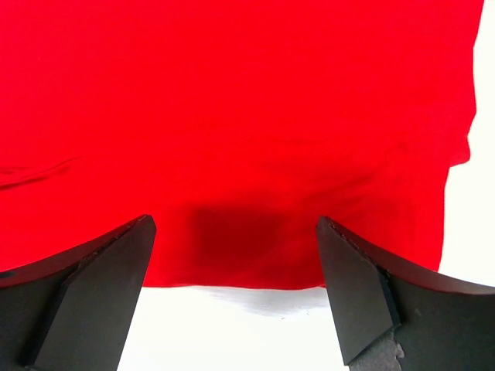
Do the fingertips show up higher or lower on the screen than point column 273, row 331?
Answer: higher
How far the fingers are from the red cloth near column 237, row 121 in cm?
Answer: 7.2
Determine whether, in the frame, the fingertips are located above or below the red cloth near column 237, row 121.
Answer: below
